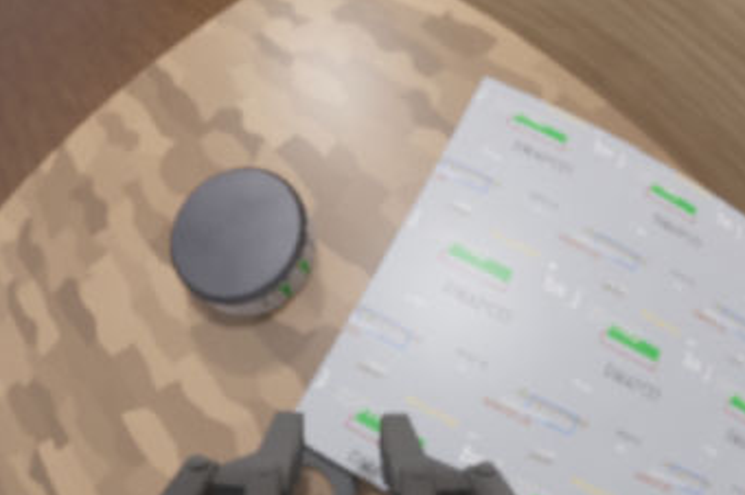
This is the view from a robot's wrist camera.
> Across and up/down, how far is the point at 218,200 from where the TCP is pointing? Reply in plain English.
Relative to where the gripper currently aims, the point at 218,200 lies 74 mm to the left and 57 mm up.
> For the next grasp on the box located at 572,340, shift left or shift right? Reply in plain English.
Relative to the gripper, the box located at 572,340 is on the right.
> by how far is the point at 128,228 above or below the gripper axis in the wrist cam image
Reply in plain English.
In the eye-in-hand camera, the up/down gap between the gripper's aim and the point at 128,228 is 37 mm up.
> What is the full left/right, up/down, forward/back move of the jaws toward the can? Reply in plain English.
Expressed in the hand's own frame, the displacement to the can is 55 mm to the left, 34 mm up and 130 mm forward.
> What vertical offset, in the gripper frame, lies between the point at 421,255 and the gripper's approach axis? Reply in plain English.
In the eye-in-hand camera, the up/down gap between the gripper's aim and the point at 421,255 is 30 mm up.
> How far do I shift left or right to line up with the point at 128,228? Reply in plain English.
For the fingers to line up with the point at 128,228, the hand should shift 156 mm to the left.
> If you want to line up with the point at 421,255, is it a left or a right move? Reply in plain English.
Horizontally, the point at 421,255 is offset from the gripper to the right.
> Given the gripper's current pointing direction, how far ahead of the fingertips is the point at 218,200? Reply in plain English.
Projected onto the approach axis, the distance from the fingertips to the point at 218,200 comes to 144 mm.
